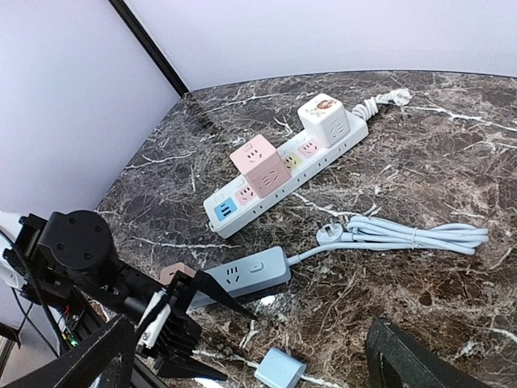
Should the grey power strip be moved right in order to line up with the stationary gripper? Format: JSON
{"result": false}

In a straight line, is the white cube near 321,115 more than 54 cm from where the gripper's fingertips are? Format: JSON
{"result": false}

Which direction in the image, down or up, should the white cube near 321,115 be moved toward the grey power strip? Format: JSON
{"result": "down"}

In a straight line, is the pink cube near 257,159 within 20 cm of where the gripper's fingertips are? Format: JSON
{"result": false}

